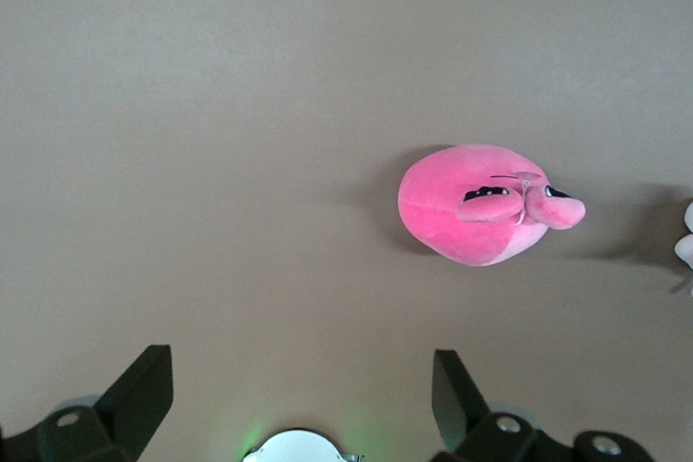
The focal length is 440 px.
Input: Tell me whether the hand should shift up or down, as the wrist camera sees it, to point at the pink toy at (478,204).
[1] up
[2] down
Output: 1
Input: In which direction and by how much should the end effector translate sideways to align with the pink toy at (478,204)?
[1] left by 15.4 cm
[2] right by 15.4 cm
Output: 2
Input: What forward advance puts the fingertips level with the pink toy at (478,204)?
[1] 14.3 cm
[2] 27.2 cm
Output: 2
